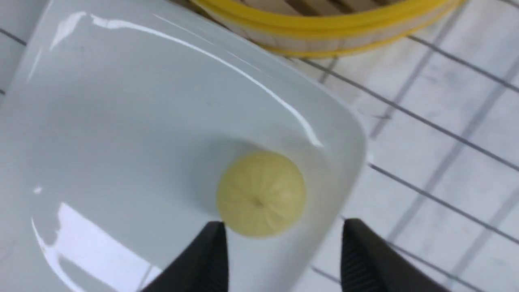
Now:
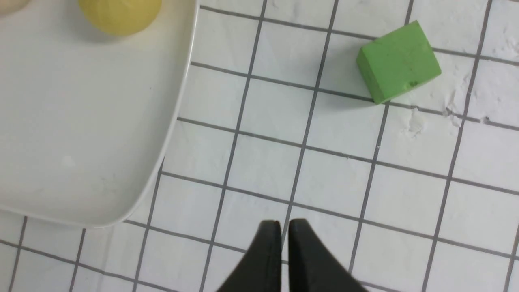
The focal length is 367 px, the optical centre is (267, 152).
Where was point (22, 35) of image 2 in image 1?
[131, 180]
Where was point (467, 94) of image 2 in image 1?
out of view
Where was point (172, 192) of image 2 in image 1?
out of view
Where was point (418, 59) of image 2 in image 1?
out of view
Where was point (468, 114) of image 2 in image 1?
out of view
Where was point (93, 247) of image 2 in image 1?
out of view
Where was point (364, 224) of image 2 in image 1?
out of view
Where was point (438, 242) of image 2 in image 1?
out of view
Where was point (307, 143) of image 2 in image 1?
out of view
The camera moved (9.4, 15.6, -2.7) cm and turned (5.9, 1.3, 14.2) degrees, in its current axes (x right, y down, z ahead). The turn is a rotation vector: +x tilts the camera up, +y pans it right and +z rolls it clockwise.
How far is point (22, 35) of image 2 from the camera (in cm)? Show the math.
Same point in image 1: (131, 180)
Lens distortion: small
With the camera's turn undone = (131, 180) rotated by (-5.9, -1.3, -14.2) degrees = (135, 253)
Shift in y = 253 - 35 = 218 px
Pixels from centre = 253 - 152 = 101 px
Depth = (focal length × move down - pixels from centre × move ahead) / shift = (367 × 15.6 - 101 × (-2.7)) / 218 = (5725.2 - (-272.7)) / 218 = 5997.9 / 218 = 27.5 cm
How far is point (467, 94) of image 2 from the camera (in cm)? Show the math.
Same point in image 1: out of view, so can't triangulate
Depth ≈ 24.1 cm
